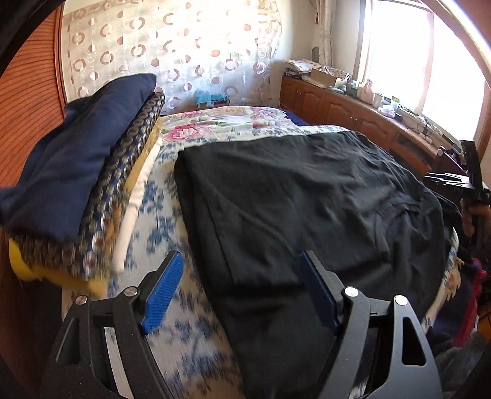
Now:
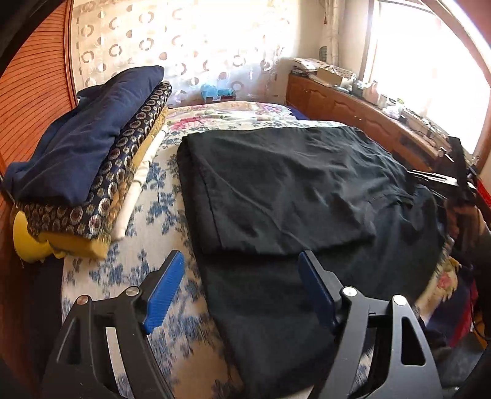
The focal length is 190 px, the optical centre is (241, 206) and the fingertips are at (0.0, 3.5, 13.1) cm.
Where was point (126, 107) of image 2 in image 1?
[115, 124]
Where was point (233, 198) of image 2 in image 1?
[240, 222]
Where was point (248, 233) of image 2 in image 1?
[260, 263]
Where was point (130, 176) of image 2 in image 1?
[124, 202]
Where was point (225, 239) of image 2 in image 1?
[236, 273]
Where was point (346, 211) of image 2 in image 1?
[359, 228]
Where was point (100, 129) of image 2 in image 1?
[87, 152]
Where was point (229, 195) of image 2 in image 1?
[236, 219]
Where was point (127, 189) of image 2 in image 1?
[123, 216]
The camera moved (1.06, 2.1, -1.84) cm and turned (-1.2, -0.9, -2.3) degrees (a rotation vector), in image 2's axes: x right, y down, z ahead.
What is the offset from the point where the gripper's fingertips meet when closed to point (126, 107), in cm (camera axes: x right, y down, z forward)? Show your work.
In image 1: (115, 124)
Lens distortion: too large to triangulate
Depth by eye ~ 17.0 cm
Right of the camera ~ -13.4 cm
Down from the camera ~ -11.5 cm
Offset = (right, down, depth) - fingertips = (-13.4, -11.5, 17.0) - (0.0, 3.5, 13.1) = (-13.4, -15.0, 3.9) cm
Between the fingers? no
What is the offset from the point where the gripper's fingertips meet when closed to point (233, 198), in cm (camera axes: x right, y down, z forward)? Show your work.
In image 1: (240, 222)
Lens distortion: small
Corrected for the turn = (240, 222) rotated by (1.2, 0.9, 2.3) degrees = (242, 218)
Disparity in y = 218 - 198 = 20 px
Pixels from centre = 218 - 206 = 12 px
Depth = (focal length * move down - pixels from centre * move ahead) / disparity = (190 * 2.1 - 12 * (-1.84)) / 20 = (399 - (-22.08)) / 20 = 421.08 / 20 = 21.1 cm
Right of the camera = (x - centre x) * depth / focal length = (233 - 241) * 21.1 / 190 = -0.9 cm
Down from the camera = (y - centre y) * depth / focal length = (198 - 206) * 21.1 / 190 = -0.9 cm
Offset = (right, down, depth) - fingertips = (-0.9, -0.9, 21.1) - (0.0, 3.5, 13.1) = (-0.9, -4.4, 8.0) cm
Between the fingers? no
